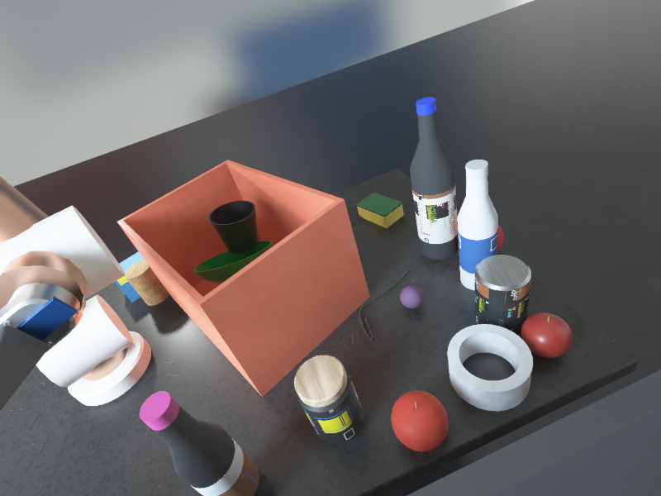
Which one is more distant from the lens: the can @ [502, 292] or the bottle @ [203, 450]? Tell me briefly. The can lies farther out.
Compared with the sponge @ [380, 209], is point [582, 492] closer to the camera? yes
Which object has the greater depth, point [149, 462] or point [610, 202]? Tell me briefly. Point [610, 202] lies farther out.
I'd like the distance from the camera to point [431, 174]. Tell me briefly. I'd say 0.624 m.
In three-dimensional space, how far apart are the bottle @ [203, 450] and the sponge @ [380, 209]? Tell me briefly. About 0.612 m, straight-line.
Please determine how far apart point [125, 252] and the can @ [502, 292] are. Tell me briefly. Somewhere around 2.561 m.
